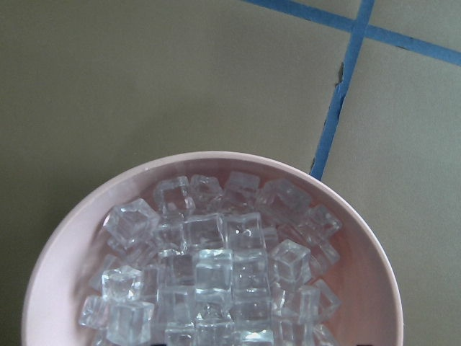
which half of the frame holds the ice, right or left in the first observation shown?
left

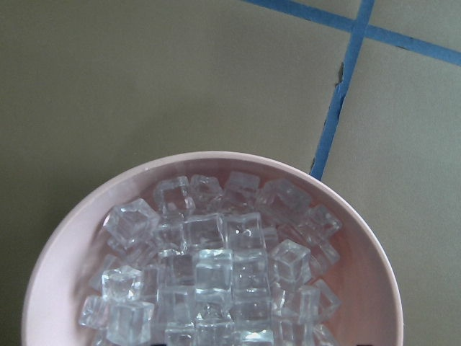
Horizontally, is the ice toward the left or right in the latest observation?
left

